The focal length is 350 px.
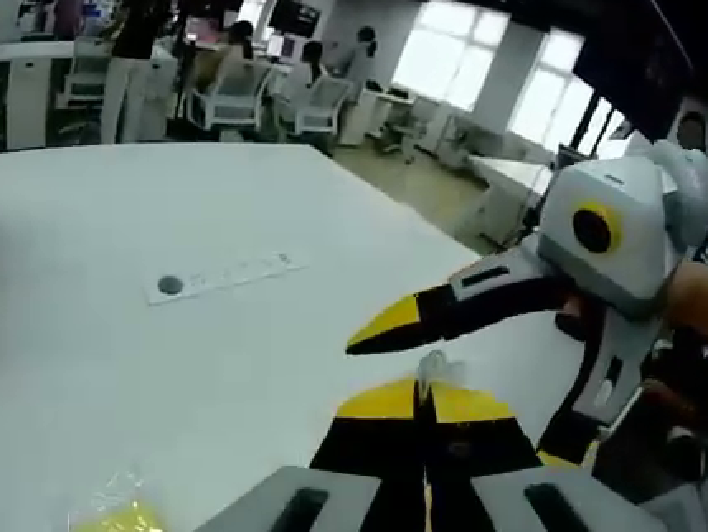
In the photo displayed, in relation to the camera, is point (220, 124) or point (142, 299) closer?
point (142, 299)

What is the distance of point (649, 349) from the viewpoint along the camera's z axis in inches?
4.72

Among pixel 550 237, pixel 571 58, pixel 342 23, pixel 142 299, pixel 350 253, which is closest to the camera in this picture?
pixel 550 237

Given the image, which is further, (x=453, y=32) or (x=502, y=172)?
(x=453, y=32)

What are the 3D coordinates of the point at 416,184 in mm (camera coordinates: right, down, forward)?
(709, -933, 3883)

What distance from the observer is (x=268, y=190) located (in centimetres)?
82.9

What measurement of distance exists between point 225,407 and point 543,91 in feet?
16.84

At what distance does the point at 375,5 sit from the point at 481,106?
9.779 feet

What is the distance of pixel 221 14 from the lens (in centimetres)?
251.2

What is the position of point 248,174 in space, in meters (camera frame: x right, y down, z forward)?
(-0.285, -0.230, 0.875)

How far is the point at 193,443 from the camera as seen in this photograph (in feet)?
0.99

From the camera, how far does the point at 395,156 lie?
4651mm

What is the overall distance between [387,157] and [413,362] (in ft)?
14.06

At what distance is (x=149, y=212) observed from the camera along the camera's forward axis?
23.32 inches

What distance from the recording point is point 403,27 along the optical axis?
4.93m

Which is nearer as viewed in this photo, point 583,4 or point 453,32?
point 583,4

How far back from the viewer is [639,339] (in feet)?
0.41

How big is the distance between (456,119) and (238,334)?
16.191ft

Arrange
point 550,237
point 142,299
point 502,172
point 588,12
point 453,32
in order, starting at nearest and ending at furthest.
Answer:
point 550,237 < point 142,299 < point 502,172 < point 588,12 < point 453,32

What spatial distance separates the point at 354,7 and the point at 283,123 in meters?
4.44

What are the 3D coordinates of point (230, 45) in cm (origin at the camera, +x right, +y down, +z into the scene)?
(-101.6, -157.2, 213.4)

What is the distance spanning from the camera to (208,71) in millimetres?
2233

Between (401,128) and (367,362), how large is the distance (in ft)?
14.92
